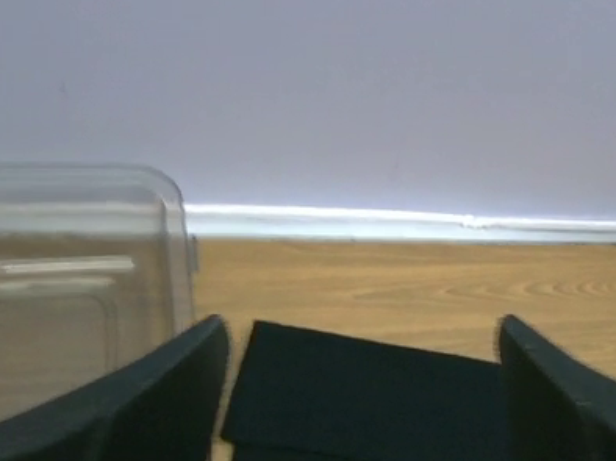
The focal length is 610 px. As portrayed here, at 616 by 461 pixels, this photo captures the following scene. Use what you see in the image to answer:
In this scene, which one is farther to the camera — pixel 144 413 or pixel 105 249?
pixel 105 249

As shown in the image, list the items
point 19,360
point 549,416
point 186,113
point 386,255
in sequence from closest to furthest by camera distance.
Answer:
point 549,416, point 19,360, point 186,113, point 386,255

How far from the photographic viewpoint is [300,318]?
1.855ft

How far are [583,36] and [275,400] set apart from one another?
1.360 ft

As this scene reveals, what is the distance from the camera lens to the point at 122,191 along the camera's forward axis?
54.0 centimetres

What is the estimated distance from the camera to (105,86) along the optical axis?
1.738ft

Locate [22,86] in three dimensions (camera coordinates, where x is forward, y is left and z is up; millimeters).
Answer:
(523, 226, 114)

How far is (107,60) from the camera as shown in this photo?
1.675 feet

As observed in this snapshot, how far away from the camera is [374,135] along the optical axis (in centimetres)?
59.7

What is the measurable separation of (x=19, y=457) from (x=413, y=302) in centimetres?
54.5

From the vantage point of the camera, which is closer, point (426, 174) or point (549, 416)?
point (549, 416)

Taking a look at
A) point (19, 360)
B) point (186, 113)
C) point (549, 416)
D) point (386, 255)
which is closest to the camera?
point (549, 416)

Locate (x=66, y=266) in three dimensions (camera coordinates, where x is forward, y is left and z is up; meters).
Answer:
(0.563, 0.209, -0.032)

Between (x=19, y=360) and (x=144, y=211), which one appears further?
(x=144, y=211)

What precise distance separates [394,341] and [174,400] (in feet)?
1.539

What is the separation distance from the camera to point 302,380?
51.8cm

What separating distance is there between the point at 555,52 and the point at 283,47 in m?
0.244

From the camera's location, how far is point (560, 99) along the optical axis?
1.894 ft

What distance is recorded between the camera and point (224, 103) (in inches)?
21.81

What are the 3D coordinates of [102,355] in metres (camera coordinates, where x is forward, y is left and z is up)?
(0.513, 0.164, -0.101)

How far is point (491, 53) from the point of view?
0.532 metres

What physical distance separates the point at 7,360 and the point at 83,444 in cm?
47.0

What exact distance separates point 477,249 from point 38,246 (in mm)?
432
